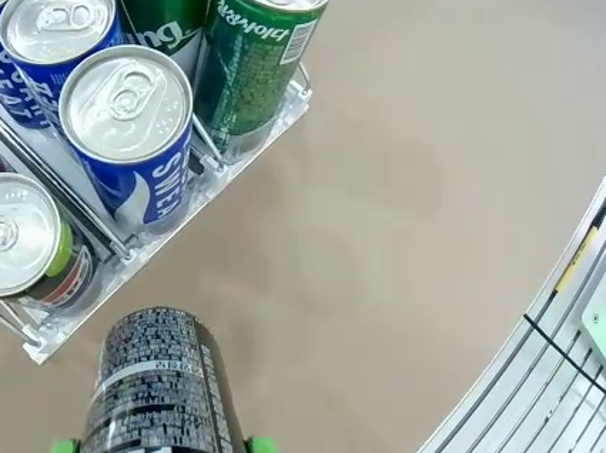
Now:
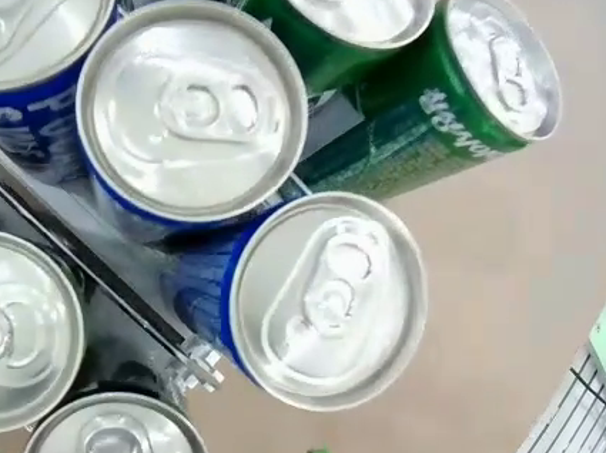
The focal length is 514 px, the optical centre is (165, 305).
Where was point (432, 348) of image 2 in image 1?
[355, 272]
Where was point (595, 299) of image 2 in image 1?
[548, 249]
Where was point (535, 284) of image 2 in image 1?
[468, 226]
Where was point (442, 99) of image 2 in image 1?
[226, 3]
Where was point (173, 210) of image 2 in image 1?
[40, 64]
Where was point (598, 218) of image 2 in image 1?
[542, 174]
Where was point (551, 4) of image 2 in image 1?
out of view
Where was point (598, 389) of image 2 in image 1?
out of view
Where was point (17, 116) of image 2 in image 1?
out of view
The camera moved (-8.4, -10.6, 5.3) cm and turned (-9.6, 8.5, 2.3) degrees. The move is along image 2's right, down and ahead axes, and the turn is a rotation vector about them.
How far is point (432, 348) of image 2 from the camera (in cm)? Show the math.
Same point in image 1: (355, 272)
Lens distortion: too large to triangulate
Depth ≈ 27.7 cm
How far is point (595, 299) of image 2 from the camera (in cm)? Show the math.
Same point in image 1: (548, 249)
Lens distortion: too large to triangulate
Depth ≈ 29.4 cm
